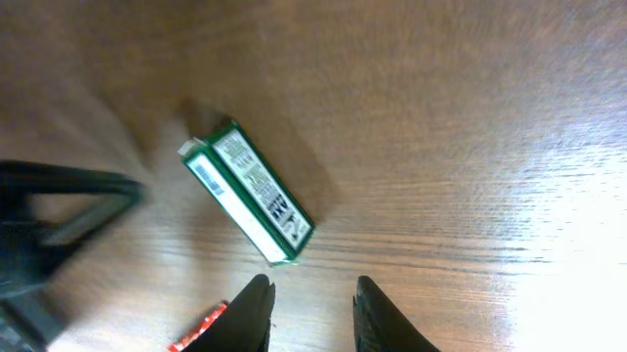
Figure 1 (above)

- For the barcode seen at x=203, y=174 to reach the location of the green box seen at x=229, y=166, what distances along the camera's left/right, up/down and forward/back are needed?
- right: 1.5cm, up: 0.5cm and forward: 0.2cm
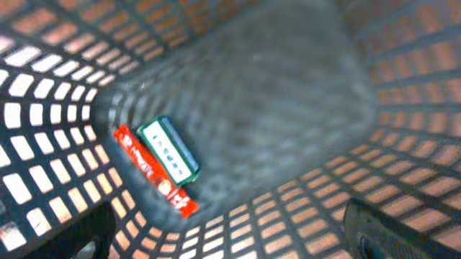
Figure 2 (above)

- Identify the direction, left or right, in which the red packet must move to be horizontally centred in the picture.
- right
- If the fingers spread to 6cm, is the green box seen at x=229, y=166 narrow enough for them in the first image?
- yes
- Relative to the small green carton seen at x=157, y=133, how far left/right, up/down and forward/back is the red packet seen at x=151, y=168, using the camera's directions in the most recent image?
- left: 1.5cm, down: 4.9cm and forward: 2.1cm
